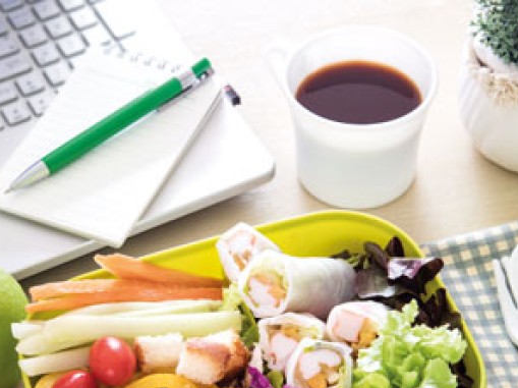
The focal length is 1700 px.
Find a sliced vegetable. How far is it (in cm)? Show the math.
Position in the image: (122, 329)
Opposite edges: (16, 345), (240, 317)
Apparent span = √((240 - 16)² + (345 - 317)²) = 226 px
Real span ≈ 11.1 cm
Depth = focal length × real span / apparent span = 1700 × 11.1 / 226 = 83.5 cm
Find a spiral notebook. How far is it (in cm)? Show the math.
Position in the image: (111, 164)
Opposite edges: (23, 217), (215, 76)
Apparent span = √((215 - 23)² + (217 - 76)²) = 238 px
Real span ≈ 13.3 cm
Depth = focal length × real span / apparent span = 1700 × 13.3 / 238 = 95.0 cm
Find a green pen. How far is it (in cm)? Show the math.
Position in the image: (111, 124)
Opposite edges: (5, 191), (211, 65)
Apparent span = √((211 - 5)² + (191 - 65)²) = 241 px
Real span ≈ 13.5 cm
Depth = focal length × real span / apparent span = 1700 × 13.5 / 241 = 95.2 cm
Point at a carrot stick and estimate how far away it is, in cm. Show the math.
Position in the image: (124, 296)
Opposite edges: (24, 307), (222, 290)
Apparent span = √((222 - 24)² + (307 - 290)²) = 199 px
Real span ≈ 10.0 cm
Depth = focal length × real span / apparent span = 1700 × 10.0 / 199 = 85.4 cm
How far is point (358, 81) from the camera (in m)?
0.942
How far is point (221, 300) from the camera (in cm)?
86.8
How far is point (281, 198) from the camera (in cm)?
96.7
